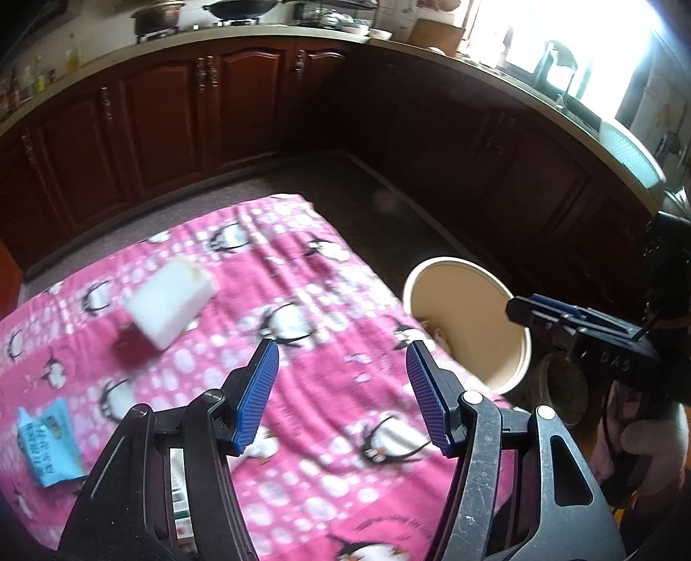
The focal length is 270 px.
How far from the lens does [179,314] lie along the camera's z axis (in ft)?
0.698

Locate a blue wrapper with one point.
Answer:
(50,445)

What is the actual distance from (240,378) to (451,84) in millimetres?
1205

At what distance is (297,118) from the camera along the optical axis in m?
1.161

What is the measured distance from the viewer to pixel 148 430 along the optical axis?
0.054m

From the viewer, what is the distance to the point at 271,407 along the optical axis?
0.201 m

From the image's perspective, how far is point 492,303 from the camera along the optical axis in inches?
19.24

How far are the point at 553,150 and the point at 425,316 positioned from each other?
0.749 meters

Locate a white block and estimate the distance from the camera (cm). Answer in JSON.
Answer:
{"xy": [171, 302], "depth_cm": 21.0}

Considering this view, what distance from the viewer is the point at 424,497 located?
0.468 feet

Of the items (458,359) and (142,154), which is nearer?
(458,359)

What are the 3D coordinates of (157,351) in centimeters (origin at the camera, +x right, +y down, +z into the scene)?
(-17.9, 6.7, 20.7)

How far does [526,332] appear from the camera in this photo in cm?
41.0

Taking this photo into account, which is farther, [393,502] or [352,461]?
[352,461]

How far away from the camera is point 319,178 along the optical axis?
1.365 meters

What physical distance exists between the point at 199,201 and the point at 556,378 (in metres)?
1.683

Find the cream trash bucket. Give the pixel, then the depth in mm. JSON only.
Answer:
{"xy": [467, 319], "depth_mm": 551}

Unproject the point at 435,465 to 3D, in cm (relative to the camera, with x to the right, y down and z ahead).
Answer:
(7.4, 14.4, 16.4)

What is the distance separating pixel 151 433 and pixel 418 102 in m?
1.324

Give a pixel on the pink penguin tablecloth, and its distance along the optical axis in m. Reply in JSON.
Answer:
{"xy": [302, 294], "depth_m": 0.274}

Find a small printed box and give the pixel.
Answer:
[179,496]

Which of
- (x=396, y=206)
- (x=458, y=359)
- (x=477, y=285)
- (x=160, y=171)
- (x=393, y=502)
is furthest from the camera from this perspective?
(x=396, y=206)
